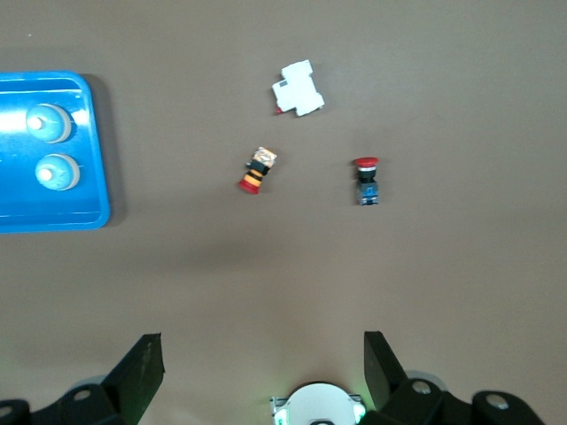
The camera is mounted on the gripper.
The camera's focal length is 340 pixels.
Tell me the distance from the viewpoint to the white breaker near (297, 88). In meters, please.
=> Its depth is about 0.539 meters.
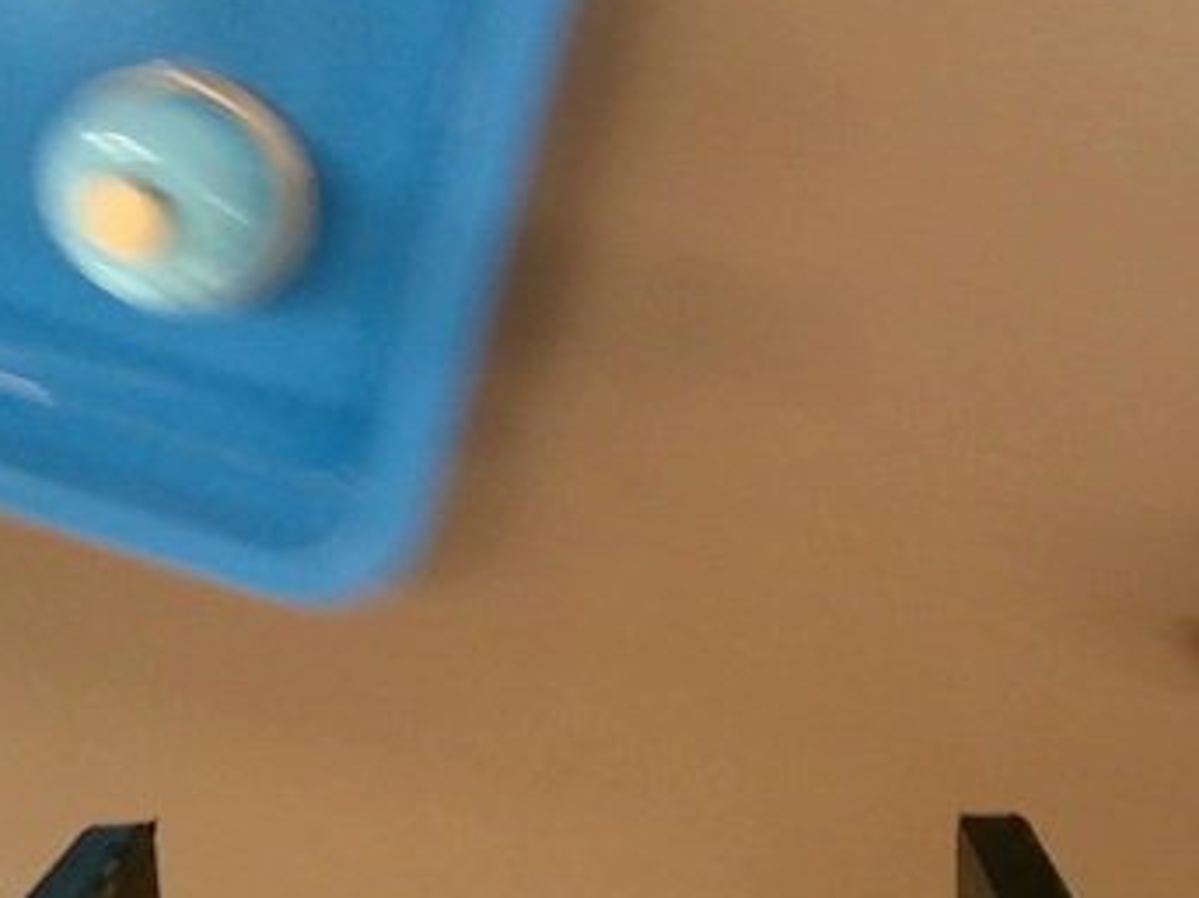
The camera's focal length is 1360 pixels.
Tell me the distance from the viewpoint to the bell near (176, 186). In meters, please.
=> Its depth is about 0.339 meters.
